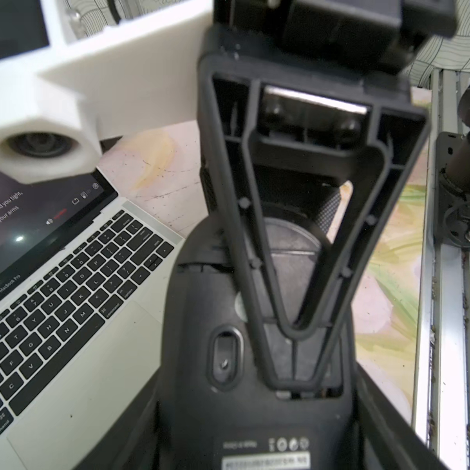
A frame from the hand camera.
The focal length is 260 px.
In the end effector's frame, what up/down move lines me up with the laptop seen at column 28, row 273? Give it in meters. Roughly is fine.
Down by 0.09 metres.

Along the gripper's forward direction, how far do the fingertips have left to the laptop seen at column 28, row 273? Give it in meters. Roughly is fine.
Approximately 0.19 metres.

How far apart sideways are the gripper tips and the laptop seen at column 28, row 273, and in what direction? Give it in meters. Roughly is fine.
Left by 0.27 metres.

